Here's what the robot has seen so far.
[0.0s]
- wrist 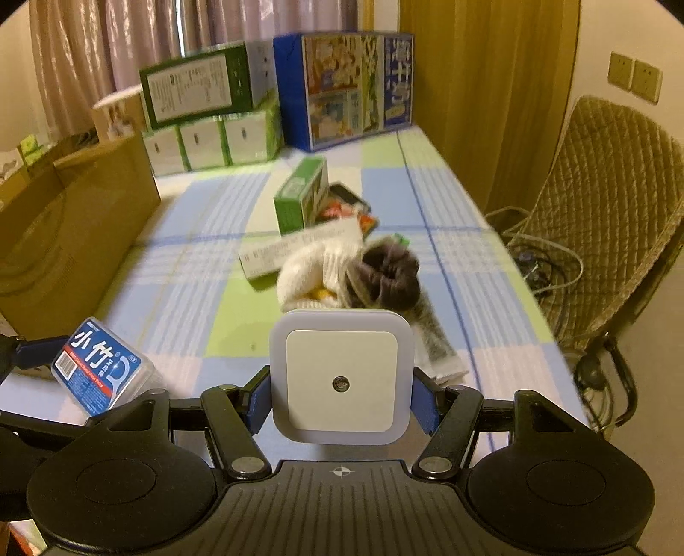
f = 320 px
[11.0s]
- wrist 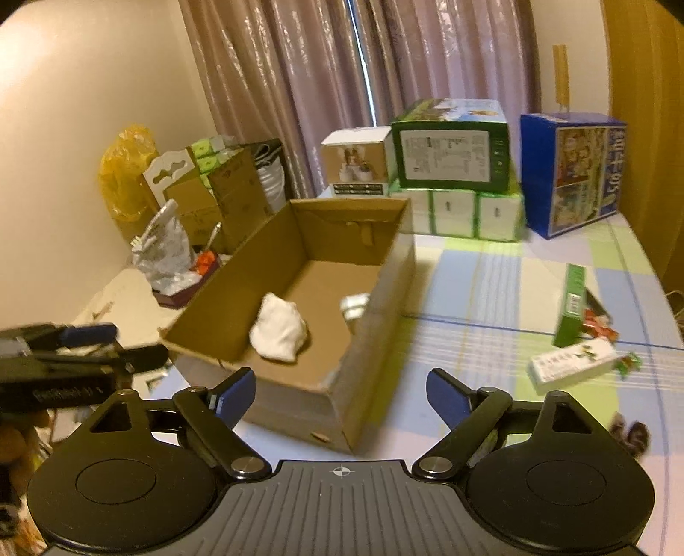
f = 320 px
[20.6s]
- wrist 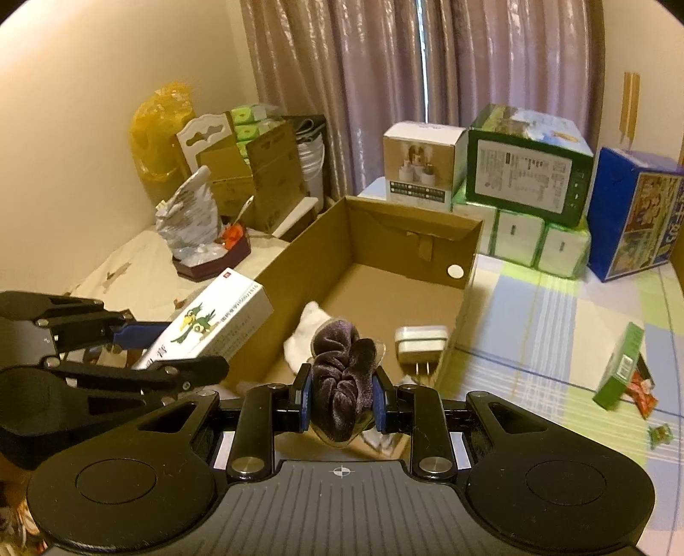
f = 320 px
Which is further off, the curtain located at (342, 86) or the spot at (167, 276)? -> curtain located at (342, 86)
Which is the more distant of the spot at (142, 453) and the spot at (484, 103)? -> spot at (484, 103)
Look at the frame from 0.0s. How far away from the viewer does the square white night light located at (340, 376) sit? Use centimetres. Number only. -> 12.2
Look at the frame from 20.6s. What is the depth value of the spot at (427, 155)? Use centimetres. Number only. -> 50.2
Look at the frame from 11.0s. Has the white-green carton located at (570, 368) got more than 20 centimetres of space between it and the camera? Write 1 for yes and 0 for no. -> 1
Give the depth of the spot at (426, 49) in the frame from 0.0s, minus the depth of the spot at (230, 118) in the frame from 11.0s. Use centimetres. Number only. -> -116.6
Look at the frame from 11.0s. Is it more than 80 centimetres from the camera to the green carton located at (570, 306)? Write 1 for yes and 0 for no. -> 0
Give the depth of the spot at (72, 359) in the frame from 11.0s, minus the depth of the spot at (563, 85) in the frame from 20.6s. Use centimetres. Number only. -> -77.6
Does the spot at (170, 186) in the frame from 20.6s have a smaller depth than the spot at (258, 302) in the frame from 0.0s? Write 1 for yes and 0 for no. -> 0
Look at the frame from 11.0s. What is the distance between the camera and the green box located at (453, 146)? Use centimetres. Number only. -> 46.9
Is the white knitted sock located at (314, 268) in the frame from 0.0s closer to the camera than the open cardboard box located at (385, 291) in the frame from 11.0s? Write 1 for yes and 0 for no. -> 1
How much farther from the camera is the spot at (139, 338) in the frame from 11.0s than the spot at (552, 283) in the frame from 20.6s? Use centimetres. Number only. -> 52.4
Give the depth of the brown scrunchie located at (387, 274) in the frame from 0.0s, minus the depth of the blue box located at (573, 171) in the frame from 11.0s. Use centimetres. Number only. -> -20.2
